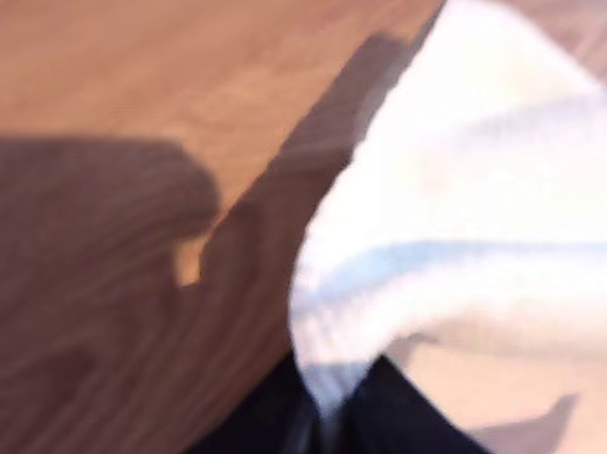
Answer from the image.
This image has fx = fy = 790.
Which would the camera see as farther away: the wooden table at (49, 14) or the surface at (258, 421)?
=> The wooden table at (49, 14).
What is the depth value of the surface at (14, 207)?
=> 9in.
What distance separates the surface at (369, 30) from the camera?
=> 10in.
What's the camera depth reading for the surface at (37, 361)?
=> 9in.
